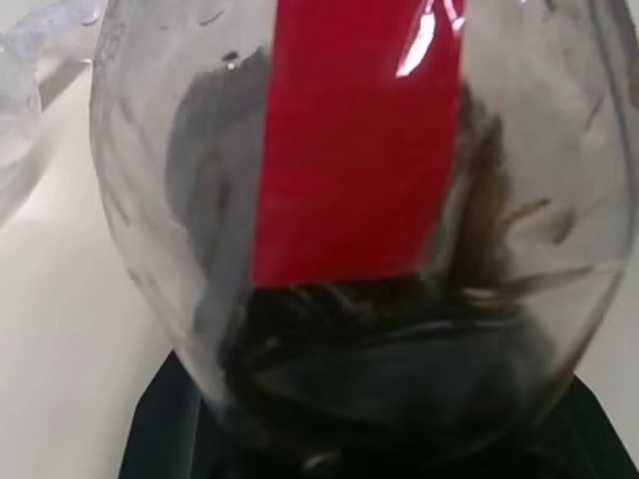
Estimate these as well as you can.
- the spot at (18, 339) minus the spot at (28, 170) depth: -5.0 cm
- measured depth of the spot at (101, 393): 16.4 cm
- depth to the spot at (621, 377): 17.4 cm
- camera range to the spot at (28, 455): 15.1 cm
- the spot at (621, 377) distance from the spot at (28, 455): 15.1 cm
